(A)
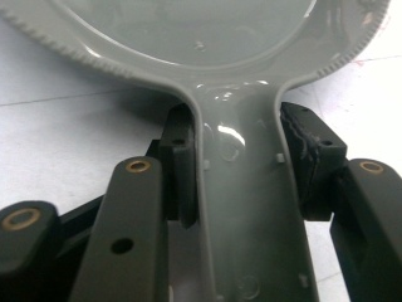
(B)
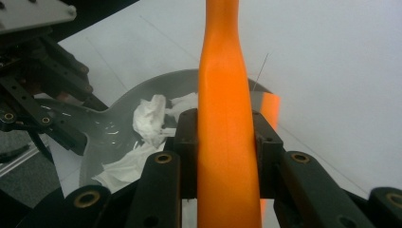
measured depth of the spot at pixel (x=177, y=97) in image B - 22.5 cm
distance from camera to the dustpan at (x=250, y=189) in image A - 8.6 cm
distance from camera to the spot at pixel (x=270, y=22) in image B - 28.1 cm
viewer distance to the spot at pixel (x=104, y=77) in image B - 27.8 cm
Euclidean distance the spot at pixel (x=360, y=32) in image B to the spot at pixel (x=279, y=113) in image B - 15.3 cm
